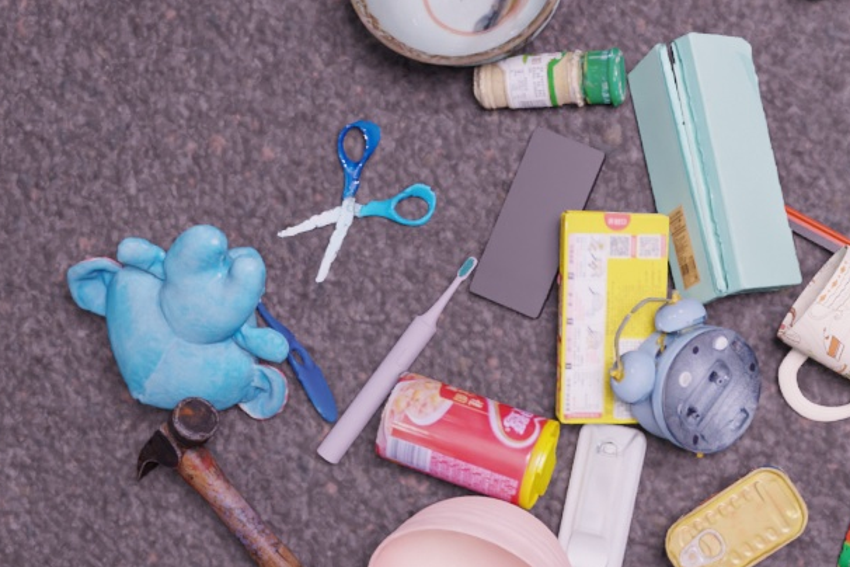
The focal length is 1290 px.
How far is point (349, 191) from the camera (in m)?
0.976
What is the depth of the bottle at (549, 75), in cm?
94.9
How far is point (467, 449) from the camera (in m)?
0.901
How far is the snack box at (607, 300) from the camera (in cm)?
92.5
